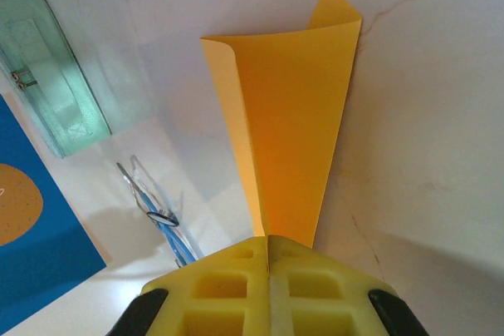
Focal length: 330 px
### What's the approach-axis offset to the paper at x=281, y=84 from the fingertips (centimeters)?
2.4cm

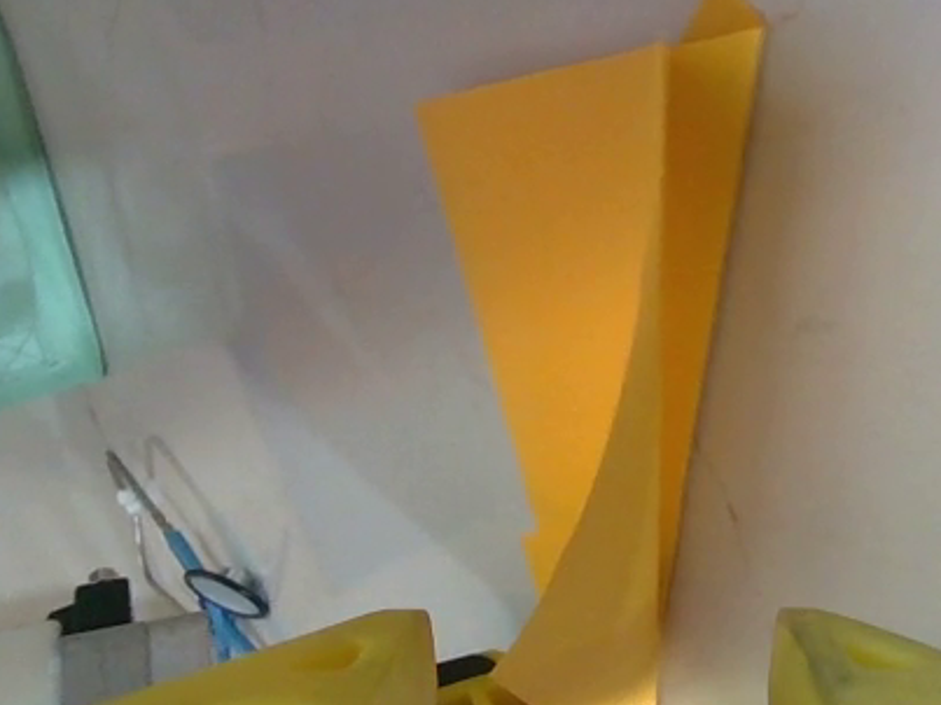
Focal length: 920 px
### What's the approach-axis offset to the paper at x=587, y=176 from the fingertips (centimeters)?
9.5cm

